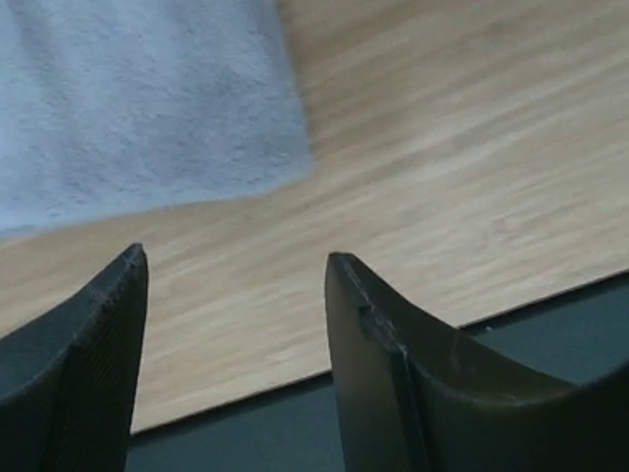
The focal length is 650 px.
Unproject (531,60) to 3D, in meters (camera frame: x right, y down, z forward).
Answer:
(0.065, -0.053, 0.199)

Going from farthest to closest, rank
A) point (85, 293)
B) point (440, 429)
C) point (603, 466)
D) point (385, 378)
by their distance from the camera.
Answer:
point (85, 293)
point (385, 378)
point (440, 429)
point (603, 466)

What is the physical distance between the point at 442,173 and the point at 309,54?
2.30 inches

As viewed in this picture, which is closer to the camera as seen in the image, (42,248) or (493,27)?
(493,27)

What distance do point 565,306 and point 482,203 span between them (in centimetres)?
4.8

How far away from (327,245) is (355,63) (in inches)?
2.52

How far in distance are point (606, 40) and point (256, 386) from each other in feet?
0.565

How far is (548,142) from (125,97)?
134 millimetres

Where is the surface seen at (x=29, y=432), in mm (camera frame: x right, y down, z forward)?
(-30, 21, 68)

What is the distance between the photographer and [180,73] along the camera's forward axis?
197 mm

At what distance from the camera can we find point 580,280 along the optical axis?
9.10 inches

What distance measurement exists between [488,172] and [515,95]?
0.026 metres

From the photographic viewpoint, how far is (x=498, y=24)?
0.195 meters

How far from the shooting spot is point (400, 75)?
203 mm

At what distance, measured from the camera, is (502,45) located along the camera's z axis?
0.197m

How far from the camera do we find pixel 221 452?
0.273 meters

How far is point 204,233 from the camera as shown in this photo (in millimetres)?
232

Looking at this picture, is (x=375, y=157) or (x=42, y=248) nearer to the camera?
(x=375, y=157)

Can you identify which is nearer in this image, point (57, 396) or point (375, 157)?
point (57, 396)

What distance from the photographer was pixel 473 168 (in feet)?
0.706

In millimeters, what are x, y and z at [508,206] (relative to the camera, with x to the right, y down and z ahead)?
(63, -10, 221)

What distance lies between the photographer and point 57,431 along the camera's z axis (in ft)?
0.257

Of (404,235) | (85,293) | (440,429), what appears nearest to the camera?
(440,429)
